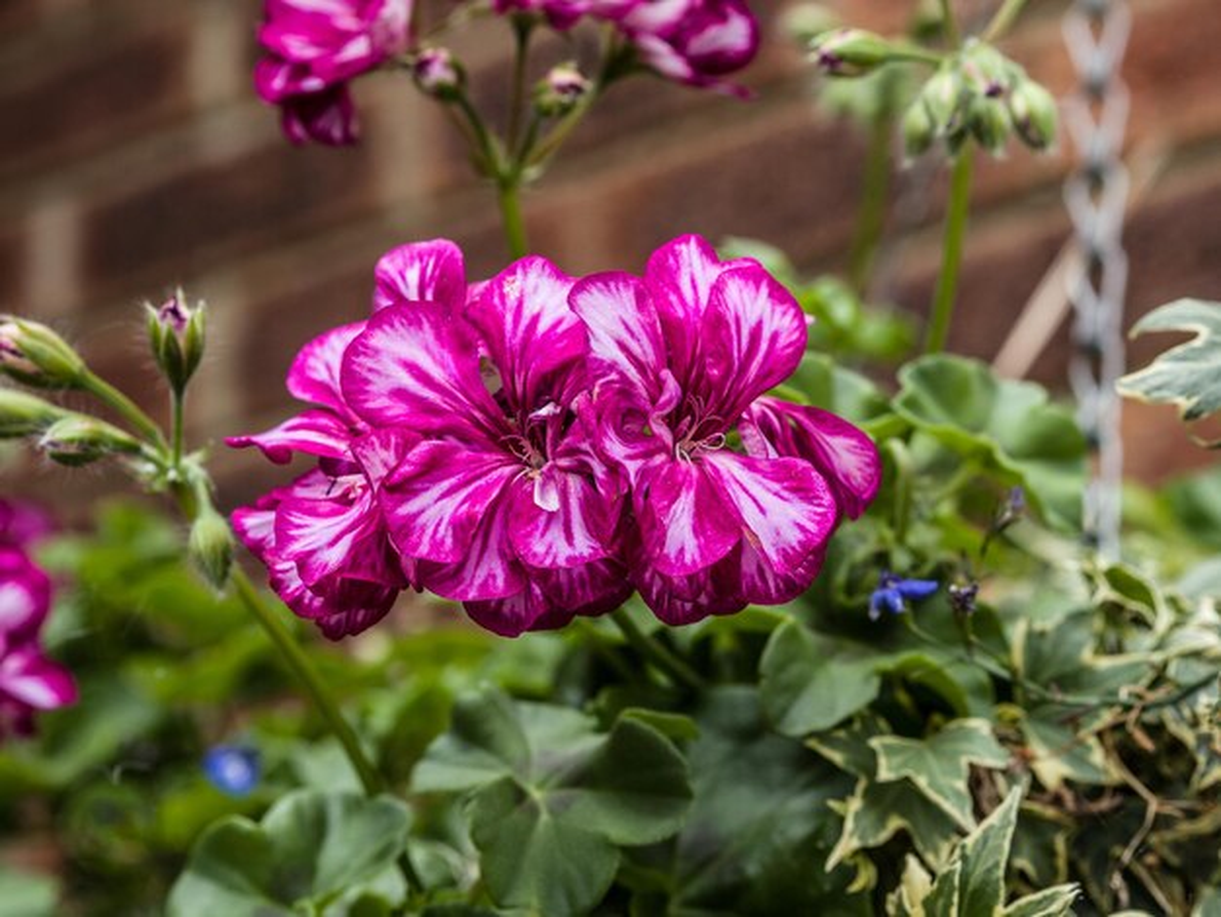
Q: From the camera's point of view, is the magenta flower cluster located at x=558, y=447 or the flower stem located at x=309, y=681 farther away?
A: the flower stem
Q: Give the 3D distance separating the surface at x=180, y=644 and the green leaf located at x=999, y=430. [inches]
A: approx. 11.1 inches
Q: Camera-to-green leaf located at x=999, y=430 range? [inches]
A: approx. 18.6 inches
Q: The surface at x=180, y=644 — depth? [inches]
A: approx. 27.0 inches
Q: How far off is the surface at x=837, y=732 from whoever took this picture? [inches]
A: approx. 16.4 inches
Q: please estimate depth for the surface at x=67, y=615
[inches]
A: approx. 26.8 inches
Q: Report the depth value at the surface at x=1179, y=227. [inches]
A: approx. 26.2 inches
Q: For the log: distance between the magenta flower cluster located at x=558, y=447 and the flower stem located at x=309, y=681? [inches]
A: approx. 3.5 inches
